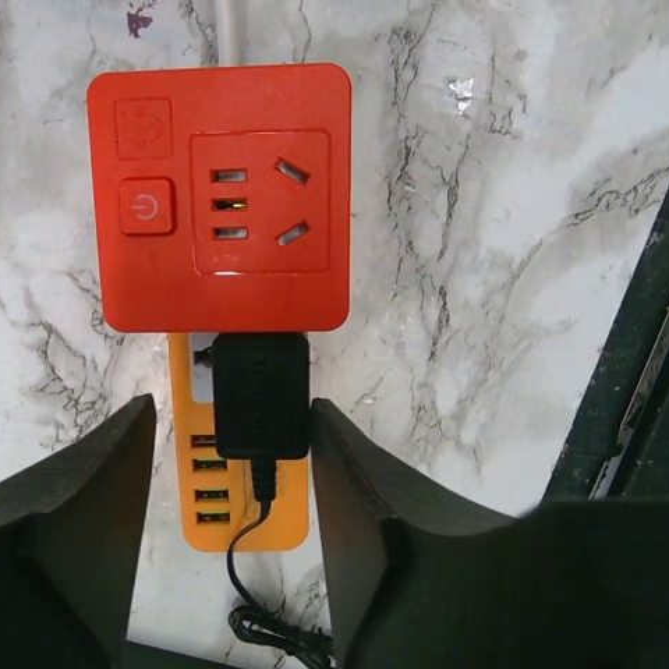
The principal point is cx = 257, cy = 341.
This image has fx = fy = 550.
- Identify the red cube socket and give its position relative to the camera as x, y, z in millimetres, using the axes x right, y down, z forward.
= [-8, -39, 121]
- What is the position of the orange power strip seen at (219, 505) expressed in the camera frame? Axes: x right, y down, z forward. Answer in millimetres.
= [-13, 56, 185]
